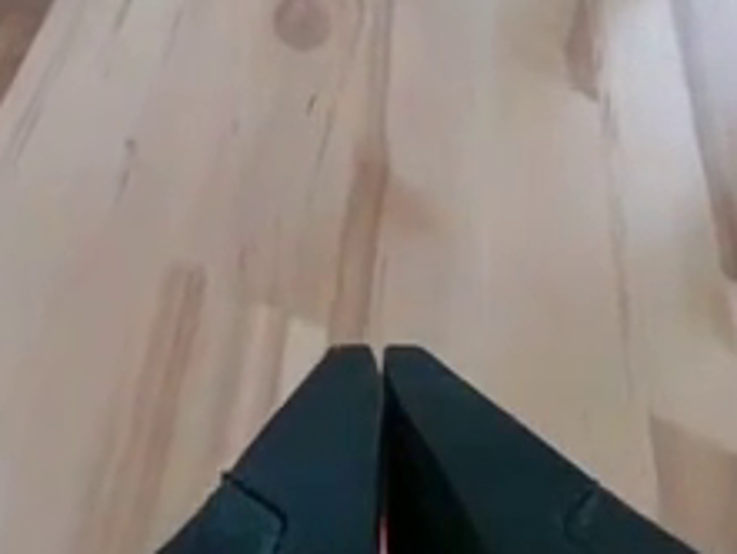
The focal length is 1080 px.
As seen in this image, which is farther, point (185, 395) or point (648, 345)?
point (648, 345)

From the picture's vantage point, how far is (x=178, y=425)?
217mm

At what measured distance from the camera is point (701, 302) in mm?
339

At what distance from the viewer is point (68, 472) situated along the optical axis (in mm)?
199

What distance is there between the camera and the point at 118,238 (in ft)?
0.771

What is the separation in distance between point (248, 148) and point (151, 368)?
0.246 feet

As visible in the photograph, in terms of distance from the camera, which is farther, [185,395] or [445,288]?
[445,288]

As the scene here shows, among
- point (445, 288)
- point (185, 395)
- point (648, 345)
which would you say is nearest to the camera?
point (185, 395)

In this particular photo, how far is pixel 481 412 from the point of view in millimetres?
90

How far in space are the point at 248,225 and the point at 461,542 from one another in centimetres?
19.0

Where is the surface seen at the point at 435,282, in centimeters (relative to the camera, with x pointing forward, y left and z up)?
(28.1, -1.6, -0.1)

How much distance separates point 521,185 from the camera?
326 millimetres

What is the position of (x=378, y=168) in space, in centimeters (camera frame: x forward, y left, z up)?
(29.5, -0.2, 3.0)

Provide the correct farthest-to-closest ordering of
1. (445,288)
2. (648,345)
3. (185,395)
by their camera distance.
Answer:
1. (648,345)
2. (445,288)
3. (185,395)

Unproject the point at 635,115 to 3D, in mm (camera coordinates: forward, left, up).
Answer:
(385, -93, 57)

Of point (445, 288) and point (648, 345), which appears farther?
point (648, 345)

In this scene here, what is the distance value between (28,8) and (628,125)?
0.693 ft

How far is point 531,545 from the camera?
6.8 centimetres

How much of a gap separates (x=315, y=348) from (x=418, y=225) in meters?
0.058

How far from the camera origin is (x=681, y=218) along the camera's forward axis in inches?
14.17

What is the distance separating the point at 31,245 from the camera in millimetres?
222

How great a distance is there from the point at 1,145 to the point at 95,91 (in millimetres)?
32

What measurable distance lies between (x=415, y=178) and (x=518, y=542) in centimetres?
23.6
